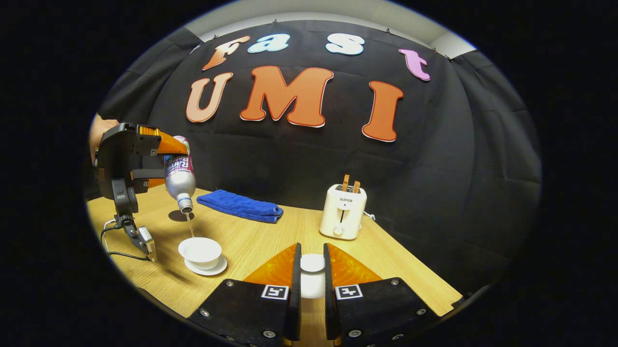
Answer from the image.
Prompt: Quick check: how far is the spot at pixel (366, 229) from the table at pixel (270, 241) (cm)?
Response: 33.4cm

Prompt: Looking at this photo, what's the depth of the spot at pixel (246, 130) (cm)?
Response: It's about 57.0cm away.

Prompt: What depth would a depth sensor at the camera report for the spot at pixel (287, 243) (cm)?
Response: 37.7cm from the camera.

Prompt: Could you check which is nearer to the camera, the spot at pixel (329, 74) or the table at pixel (270, 241)?
Response: It's the table at pixel (270, 241).

Prompt: From the camera, how far is the spot at pixel (363, 151) (cm)?
Response: 57.0cm.

Prompt: What's the depth of the spot at pixel (366, 229) in this frame (cm)?
Response: That's 50.1cm.

Prompt: Camera distance of the spot at pixel (197, 241) (cm)?
Response: The camera is 20.5cm from the spot at pixel (197, 241).

